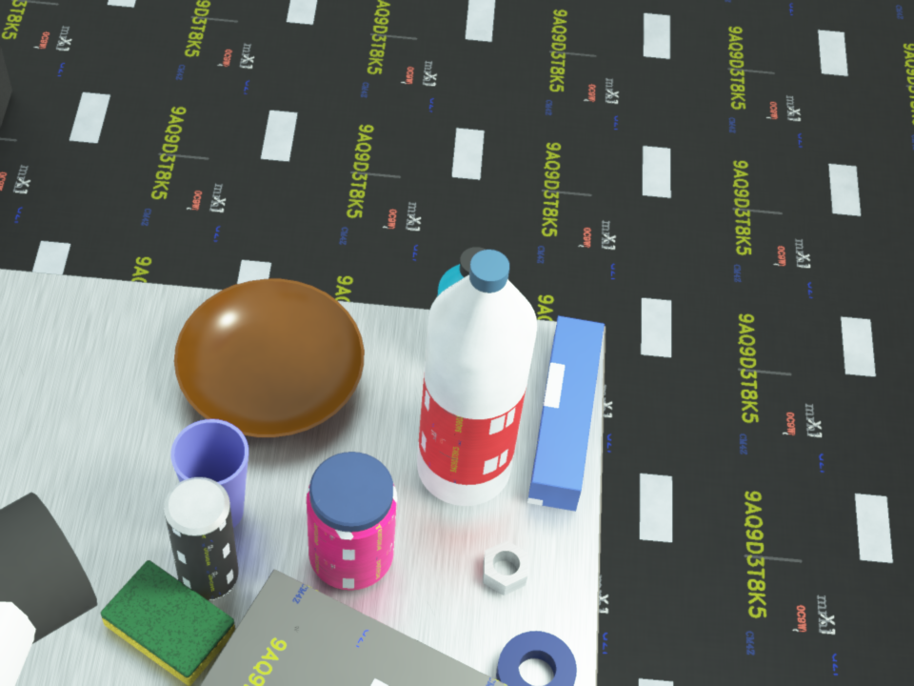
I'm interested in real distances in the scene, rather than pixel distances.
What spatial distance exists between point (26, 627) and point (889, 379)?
1908mm

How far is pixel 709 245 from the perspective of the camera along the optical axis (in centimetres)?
271.1

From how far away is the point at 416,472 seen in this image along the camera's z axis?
4.716ft

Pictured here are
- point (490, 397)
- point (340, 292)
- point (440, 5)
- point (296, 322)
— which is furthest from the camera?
point (440, 5)

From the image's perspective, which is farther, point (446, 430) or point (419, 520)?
point (419, 520)

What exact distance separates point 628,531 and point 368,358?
3.259 feet

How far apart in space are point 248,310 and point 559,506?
35.9 centimetres

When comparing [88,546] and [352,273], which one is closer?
[88,546]

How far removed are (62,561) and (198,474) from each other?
43.0cm

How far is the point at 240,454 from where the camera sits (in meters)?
1.346

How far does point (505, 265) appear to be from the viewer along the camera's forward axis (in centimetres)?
118.8

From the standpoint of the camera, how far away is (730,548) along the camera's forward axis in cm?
238.6

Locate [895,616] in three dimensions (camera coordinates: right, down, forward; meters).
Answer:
(0.661, 0.413, 2.338)

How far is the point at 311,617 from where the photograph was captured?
4.248ft

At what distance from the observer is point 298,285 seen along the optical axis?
1508 millimetres

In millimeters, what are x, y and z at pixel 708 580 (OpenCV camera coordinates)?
(382, 361, 2353)

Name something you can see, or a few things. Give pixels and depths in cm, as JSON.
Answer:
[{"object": "nut", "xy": [509, 555], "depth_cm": 138.3}, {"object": "box", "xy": [566, 414], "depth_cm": 143.4}]

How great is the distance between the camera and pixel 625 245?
8.859ft
